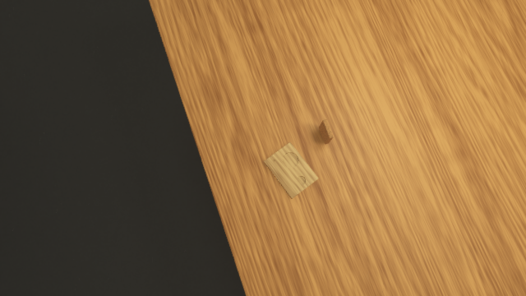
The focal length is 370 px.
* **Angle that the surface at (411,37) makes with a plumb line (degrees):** 90
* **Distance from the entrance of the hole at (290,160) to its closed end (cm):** 0.5
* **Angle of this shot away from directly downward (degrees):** 12
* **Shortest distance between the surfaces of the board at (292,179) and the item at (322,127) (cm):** 5.9
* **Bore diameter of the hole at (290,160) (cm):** 3.4
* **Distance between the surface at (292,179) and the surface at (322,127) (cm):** 12.6
